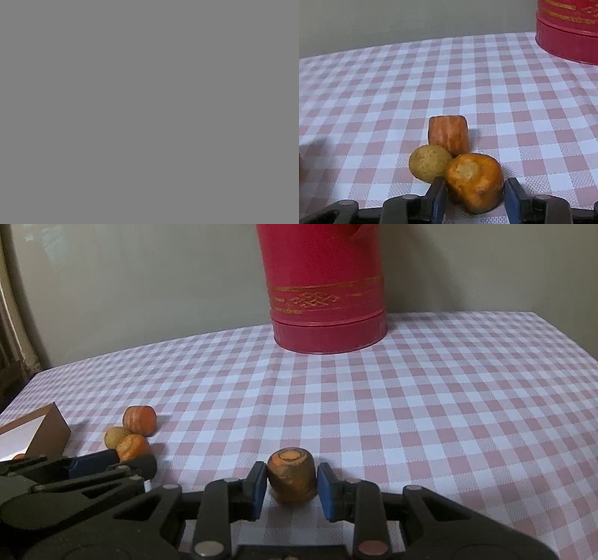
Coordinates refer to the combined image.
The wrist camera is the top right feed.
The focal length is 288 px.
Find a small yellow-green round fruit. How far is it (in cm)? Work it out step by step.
Position in the image: (430, 167)
Edge pixels: (420, 179), (437, 145)
Size in the image = sqrt((437 - 420)^2 + (179 - 145)^2) = 38 px
Physical size: about 2.3 cm
Depth = focal length * physical size / size in the image = 288 * 2.3 / 38 = 17.4 cm
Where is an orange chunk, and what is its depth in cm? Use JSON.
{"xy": [474, 182], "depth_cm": 14.3}
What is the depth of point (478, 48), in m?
0.366
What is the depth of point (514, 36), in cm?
39.5
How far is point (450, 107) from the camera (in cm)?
25.7
